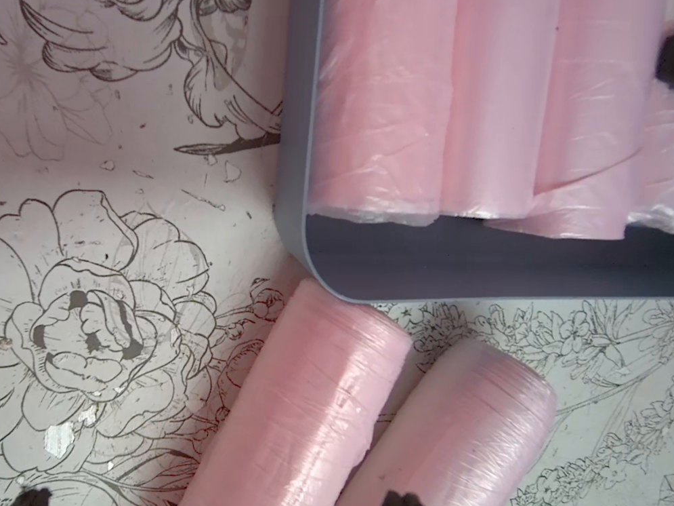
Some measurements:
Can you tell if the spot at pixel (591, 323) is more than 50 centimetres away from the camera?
no

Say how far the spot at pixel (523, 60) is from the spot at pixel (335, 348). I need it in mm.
112 millimetres

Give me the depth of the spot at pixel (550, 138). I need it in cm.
19.0 centimetres

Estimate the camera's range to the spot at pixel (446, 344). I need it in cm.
24.5 centimetres

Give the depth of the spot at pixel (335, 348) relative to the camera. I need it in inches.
6.4 inches

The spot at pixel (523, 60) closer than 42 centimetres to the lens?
yes

